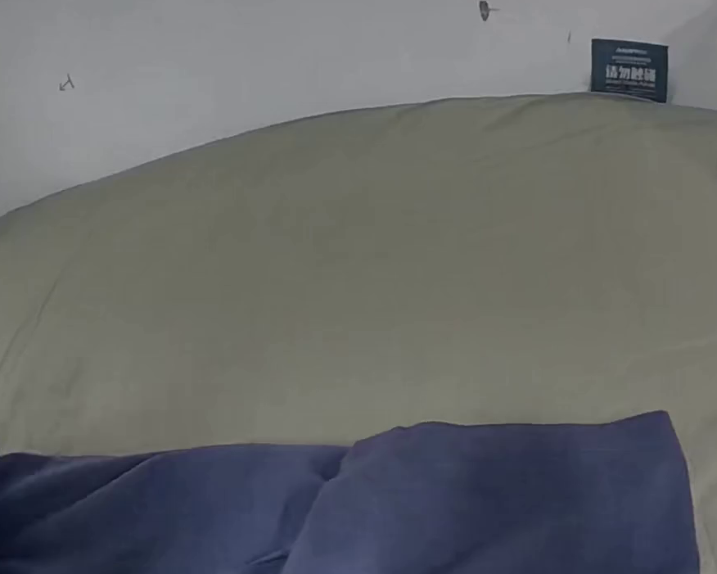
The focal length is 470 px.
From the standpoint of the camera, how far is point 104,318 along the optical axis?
45.1 centimetres

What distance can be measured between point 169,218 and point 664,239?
2.001 feet

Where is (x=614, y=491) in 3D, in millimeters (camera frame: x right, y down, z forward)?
(109, 84, 164)

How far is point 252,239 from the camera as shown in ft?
1.66

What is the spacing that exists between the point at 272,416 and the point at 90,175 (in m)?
1.15

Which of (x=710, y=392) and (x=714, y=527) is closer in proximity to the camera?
(x=714, y=527)

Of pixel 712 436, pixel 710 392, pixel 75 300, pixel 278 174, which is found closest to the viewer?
pixel 712 436

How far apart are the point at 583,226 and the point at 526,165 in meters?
0.16

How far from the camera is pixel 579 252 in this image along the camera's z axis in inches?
14.55

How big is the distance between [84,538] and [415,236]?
35.7cm

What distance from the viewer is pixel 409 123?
30.46 inches

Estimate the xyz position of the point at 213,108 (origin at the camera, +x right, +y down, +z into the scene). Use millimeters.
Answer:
(-336, -421, 1022)

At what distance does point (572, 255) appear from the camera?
368mm

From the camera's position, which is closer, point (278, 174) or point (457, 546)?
point (457, 546)

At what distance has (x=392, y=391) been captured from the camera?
0.29 m

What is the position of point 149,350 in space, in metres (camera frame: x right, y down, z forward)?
(-0.183, 0.047, 0.383)

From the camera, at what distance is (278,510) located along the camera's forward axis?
192 millimetres

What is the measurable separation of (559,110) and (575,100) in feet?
0.34

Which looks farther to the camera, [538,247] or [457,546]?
[538,247]

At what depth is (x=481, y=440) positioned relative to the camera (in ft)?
0.65

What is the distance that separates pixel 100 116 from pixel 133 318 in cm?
88.9

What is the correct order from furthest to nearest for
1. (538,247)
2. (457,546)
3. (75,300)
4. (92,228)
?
(92,228) > (75,300) > (538,247) > (457,546)

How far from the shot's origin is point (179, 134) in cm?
106.4
